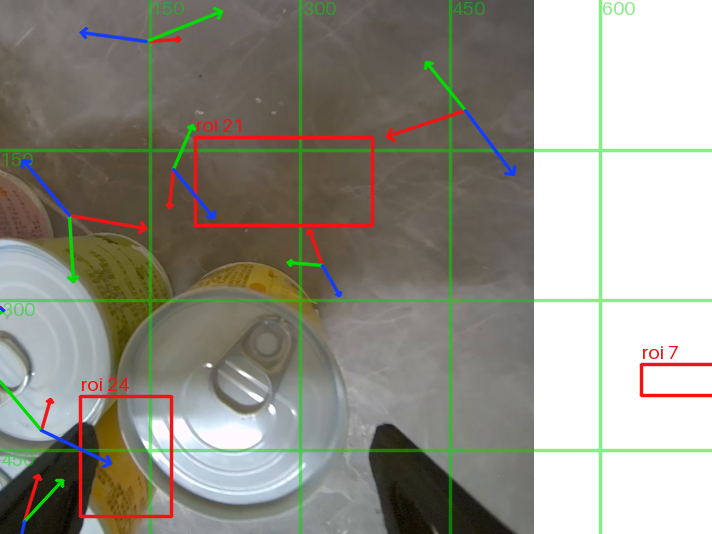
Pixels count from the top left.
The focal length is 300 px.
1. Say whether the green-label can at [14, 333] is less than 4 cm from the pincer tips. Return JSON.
{"value": false}
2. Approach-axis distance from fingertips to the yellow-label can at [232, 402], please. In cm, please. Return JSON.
{"value_cm": 0.9}
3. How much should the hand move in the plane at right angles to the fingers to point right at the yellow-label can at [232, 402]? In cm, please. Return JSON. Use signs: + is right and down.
{"right_cm": 0.1, "down_cm": -0.6}
